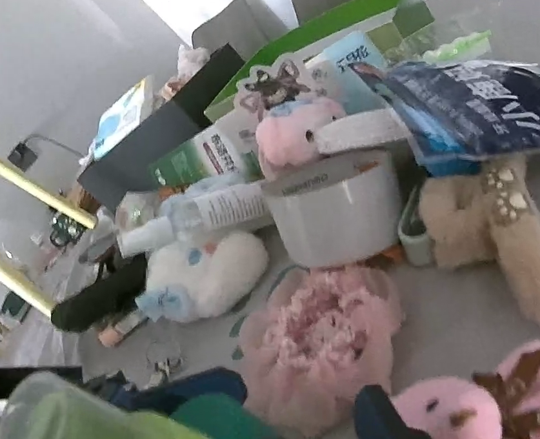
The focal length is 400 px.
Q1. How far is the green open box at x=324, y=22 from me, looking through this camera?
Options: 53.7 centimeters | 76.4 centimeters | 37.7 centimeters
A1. 53.7 centimeters

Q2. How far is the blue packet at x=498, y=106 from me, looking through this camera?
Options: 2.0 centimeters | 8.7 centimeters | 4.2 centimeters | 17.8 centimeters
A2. 17.8 centimeters

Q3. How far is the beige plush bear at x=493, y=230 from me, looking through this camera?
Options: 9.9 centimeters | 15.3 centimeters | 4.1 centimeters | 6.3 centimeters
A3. 15.3 centimeters

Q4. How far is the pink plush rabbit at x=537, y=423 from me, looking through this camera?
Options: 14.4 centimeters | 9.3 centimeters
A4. 9.3 centimeters

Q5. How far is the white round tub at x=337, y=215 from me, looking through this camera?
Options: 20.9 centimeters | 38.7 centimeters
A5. 20.9 centimeters

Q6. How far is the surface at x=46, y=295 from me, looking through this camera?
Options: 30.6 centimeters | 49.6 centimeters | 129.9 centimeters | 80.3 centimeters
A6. 49.6 centimeters

